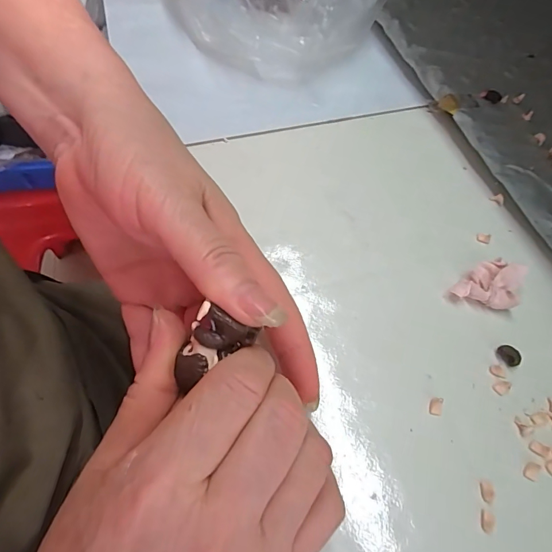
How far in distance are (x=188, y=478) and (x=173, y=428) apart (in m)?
0.01

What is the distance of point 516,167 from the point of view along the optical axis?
10.24 inches

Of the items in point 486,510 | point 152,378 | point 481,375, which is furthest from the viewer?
point 481,375

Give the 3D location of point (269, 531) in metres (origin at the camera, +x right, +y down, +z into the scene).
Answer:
(-0.002, 0.080, 0.124)

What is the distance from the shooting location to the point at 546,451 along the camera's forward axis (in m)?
0.18

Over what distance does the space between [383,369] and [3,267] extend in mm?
278

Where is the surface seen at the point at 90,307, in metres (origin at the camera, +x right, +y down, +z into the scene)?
(-0.180, 0.031, 0.387)

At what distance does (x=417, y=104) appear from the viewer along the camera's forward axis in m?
0.32

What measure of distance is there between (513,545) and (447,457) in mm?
39

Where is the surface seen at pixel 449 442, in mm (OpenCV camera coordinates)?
(81, 78, 184)

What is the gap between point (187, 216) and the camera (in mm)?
148

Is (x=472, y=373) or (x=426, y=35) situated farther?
(x=426, y=35)

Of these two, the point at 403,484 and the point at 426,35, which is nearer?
the point at 403,484

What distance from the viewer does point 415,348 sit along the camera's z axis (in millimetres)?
207

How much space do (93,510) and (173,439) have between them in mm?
32

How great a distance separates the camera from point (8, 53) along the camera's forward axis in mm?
182

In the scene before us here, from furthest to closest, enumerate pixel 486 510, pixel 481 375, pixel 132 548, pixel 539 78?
pixel 539 78
pixel 481 375
pixel 486 510
pixel 132 548

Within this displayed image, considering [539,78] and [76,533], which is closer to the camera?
[76,533]

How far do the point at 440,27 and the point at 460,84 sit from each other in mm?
89

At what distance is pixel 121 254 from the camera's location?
18.6 centimetres

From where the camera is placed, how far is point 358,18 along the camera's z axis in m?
0.32

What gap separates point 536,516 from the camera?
6.66 inches

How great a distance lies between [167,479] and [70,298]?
318mm
